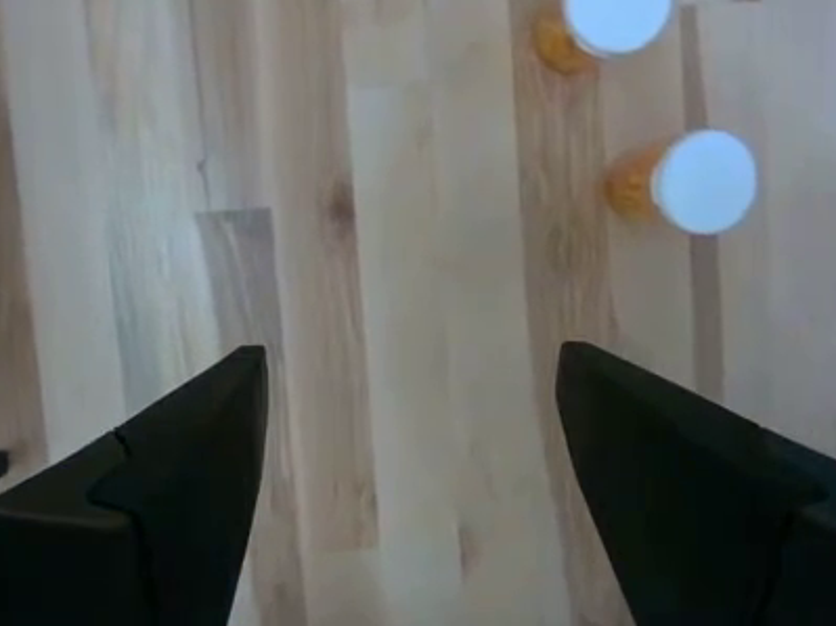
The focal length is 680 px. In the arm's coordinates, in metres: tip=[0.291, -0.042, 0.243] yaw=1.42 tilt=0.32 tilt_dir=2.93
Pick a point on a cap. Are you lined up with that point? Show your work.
Cap: at (705, 179)
Spot straight below the gripper: (362, 281)
Error right in the picture ≈ 0.147 m
Error up in the picture ≈ 0.048 m
Picture right, in the arm's axes = (cos(yaw), sin(yaw)) = (cos(1.42), sin(1.42)) = (0.150, 0.989)
Picture up, in the arm's axes = (-sin(yaw), cos(yaw)) = (-0.989, 0.150)
Move = error right · picture right + error up · picture up = 0.147 · (0.150, 0.989) + 0.048 · (-0.989, 0.150) = (-0.025, 0.153) m
Goal = tip + move = (0.291, -0.042) + (-0.025, 0.153) = (0.266, 0.111) m
Distance to move = √((-0.025)² + 0.153²) = 0.155 m
Lined up (within 0.02 m)? 0.155 ≥ 0.02, so no
